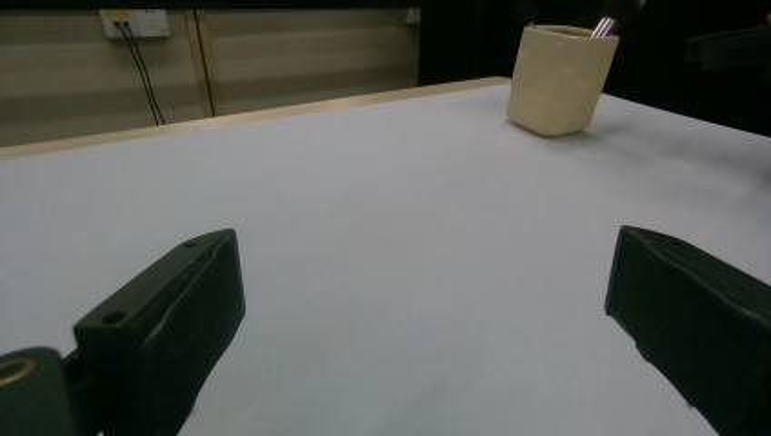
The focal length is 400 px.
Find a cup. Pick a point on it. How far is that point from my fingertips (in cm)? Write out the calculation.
Where the fingertips would meet: at (419, 244), depth ~ 11.4 cm
Cup: at (562, 59), depth ~ 40.5 cm
Ahead = object depth - fingertip depth = 40.5 - 11.4 = 29.1 cm
Right of the fingertips ~ 17.3 cm
Down from the fingertips ~ -17.2 cm
Total distance = sqrt(ahead**2 + right**2 + down**2) = sqrt(29.1**2 + 17.3**2 + (-17.2)**2) = 38.0 cm
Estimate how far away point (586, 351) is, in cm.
20.3
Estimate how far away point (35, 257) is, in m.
0.237
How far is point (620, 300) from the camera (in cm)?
9.1
